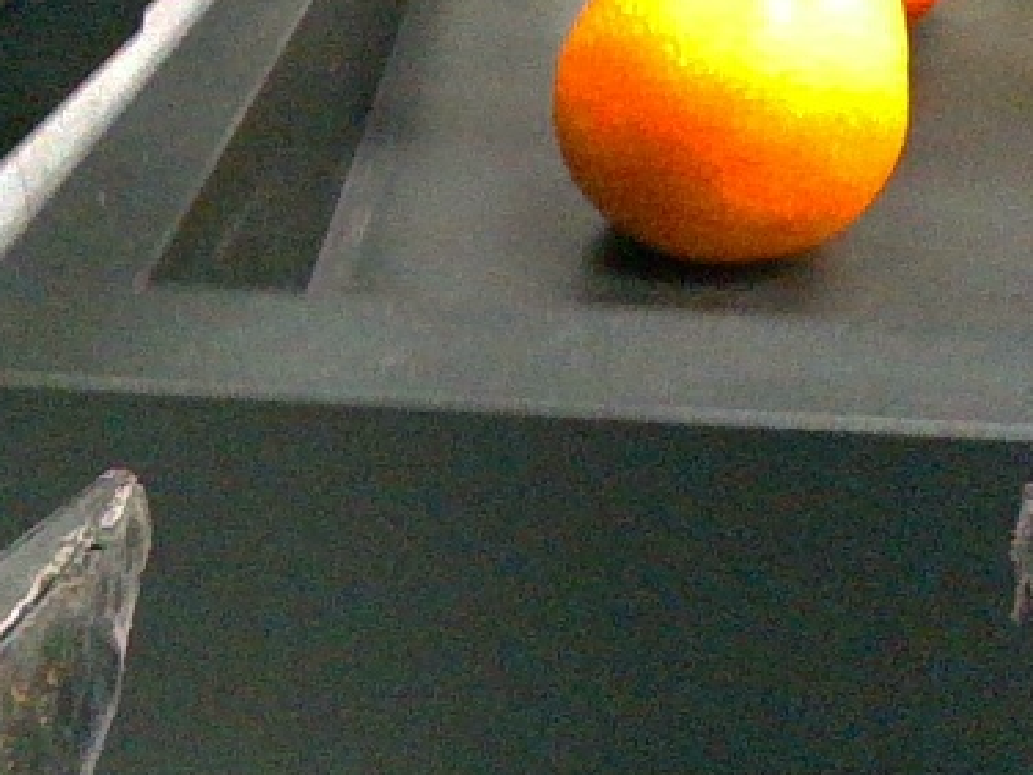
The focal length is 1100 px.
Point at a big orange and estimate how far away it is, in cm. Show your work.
Location: (732, 83)
Edges: (559, 147), (909, 16)
Span in the image = √((909 - 559)² + (147 - 16)²) = 374 px
Real span ≈ 9.1 cm
Depth = focal length × real span / span in the image = 1100 × 9.1 / 374 = 26.8 cm
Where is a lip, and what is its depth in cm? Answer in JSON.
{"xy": [649, 369], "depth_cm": 16.2}
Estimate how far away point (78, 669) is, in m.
0.086
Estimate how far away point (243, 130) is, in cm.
22.7
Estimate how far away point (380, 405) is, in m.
0.156
